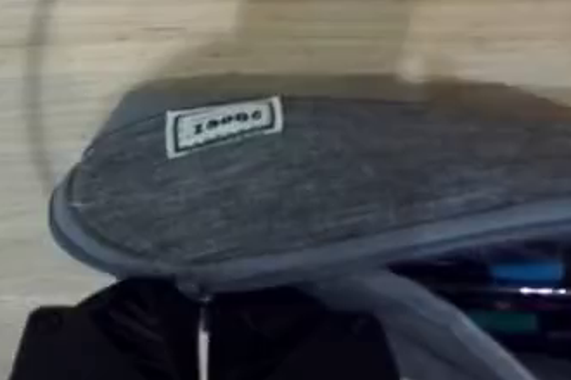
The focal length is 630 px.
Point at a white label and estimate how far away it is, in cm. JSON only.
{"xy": [220, 128], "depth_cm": 21.2}
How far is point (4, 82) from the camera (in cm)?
24.3
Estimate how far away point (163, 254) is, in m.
0.189
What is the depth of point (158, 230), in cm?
19.5
